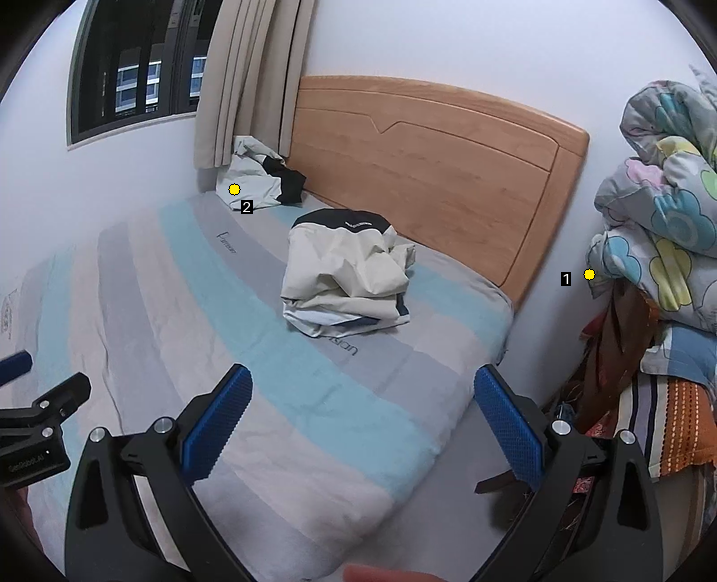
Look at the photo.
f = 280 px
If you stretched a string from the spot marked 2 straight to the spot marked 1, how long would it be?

1348 mm

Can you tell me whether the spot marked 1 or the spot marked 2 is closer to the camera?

the spot marked 1

